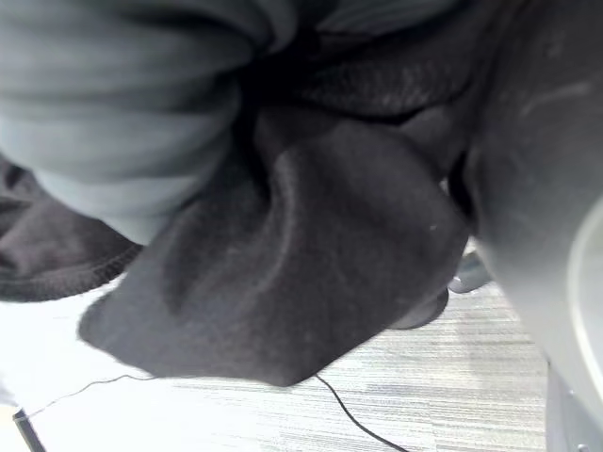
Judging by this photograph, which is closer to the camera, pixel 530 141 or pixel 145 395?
pixel 530 141

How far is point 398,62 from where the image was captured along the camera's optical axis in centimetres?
7.0

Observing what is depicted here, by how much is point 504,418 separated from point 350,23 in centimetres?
83.3

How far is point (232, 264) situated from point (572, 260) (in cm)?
8.8

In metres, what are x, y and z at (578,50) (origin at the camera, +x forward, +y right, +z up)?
(0.069, 0.071, 0.047)

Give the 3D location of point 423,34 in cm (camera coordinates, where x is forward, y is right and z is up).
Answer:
(6.9, 3.1, 4.9)

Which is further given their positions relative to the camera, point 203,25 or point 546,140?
point 546,140

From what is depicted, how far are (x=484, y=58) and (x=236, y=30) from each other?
68mm

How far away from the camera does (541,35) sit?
7.6 cm

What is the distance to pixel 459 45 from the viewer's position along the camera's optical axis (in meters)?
0.072

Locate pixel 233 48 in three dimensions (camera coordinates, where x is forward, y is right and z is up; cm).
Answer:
(5.7, -1.2, 3.8)

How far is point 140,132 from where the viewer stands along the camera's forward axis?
0.189ft

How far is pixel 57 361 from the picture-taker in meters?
0.987

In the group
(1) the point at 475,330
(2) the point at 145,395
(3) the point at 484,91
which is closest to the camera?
(3) the point at 484,91

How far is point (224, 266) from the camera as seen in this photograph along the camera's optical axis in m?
0.067

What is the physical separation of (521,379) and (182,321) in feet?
2.587

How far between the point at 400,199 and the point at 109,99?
2.50 inches

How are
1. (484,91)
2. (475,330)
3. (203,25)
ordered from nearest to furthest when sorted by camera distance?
1. (203,25)
2. (484,91)
3. (475,330)

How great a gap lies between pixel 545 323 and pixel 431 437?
75.7 cm

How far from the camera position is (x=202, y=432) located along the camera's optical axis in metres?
0.866

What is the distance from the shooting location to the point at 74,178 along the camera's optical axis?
63mm

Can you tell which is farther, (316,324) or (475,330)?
(475,330)

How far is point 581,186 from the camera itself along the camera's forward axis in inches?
2.79
